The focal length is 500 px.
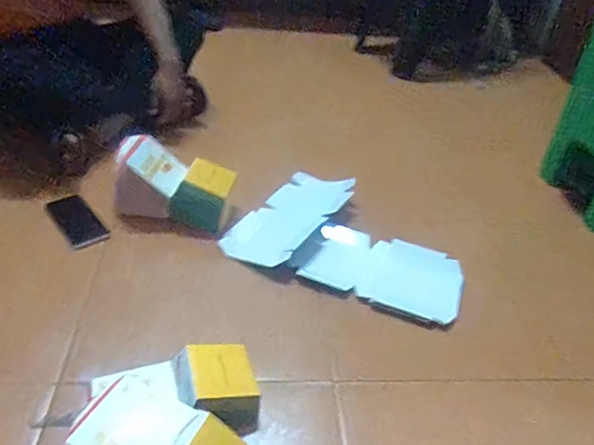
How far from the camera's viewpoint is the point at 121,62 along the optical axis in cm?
114.5

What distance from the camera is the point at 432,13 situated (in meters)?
1.724

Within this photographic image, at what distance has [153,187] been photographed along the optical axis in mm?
975

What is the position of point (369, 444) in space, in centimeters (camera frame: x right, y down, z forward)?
(9.7, 29.7, 67.6)

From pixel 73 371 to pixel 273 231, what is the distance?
0.422m

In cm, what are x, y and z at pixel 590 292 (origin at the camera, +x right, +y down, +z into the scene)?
(68.3, 16.2, 117.9)

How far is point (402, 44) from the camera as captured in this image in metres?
1.776

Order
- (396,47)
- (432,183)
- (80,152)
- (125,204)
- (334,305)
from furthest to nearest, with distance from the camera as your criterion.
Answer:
(396,47) → (432,183) → (80,152) → (125,204) → (334,305)

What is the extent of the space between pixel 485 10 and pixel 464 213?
687mm

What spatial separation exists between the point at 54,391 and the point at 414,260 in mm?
643

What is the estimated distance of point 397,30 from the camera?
178.5cm

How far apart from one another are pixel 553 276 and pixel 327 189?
649mm

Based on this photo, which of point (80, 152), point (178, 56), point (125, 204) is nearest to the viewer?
point (125, 204)

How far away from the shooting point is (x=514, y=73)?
166.1 cm

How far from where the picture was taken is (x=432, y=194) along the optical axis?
158.4 cm

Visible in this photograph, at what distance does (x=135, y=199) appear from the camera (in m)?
0.978

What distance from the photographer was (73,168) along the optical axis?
1085mm

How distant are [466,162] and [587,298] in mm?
579

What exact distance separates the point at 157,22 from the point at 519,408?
3.638ft

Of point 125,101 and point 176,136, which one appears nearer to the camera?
point 125,101

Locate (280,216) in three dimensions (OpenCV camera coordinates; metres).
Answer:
(-0.034, -0.012, 1.013)

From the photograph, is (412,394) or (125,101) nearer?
(412,394)

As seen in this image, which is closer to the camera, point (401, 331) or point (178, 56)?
point (401, 331)
